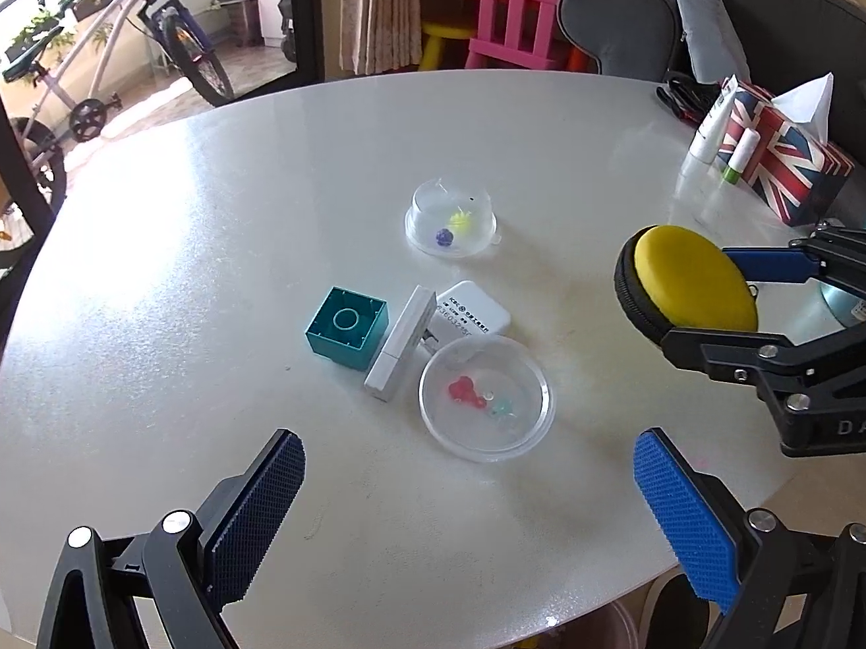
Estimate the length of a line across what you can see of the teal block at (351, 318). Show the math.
Actual size ≈ 3.7 cm
Endpoints: (333, 361), (363, 294)
Size in the image = √((363 − 333)² + (361 − 294)²) = 73 px
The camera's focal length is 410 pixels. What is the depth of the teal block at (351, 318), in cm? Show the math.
Depth = focal length × actual size / size in the image = 410 × 3.7 / 73 = 20.8 cm
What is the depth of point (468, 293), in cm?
22.9
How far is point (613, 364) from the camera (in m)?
0.219
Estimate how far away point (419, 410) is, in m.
0.194
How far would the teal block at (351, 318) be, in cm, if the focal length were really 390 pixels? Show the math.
Depth = focal length × actual size / size in the image = 390 × 3.7 / 73 = 19.8 cm
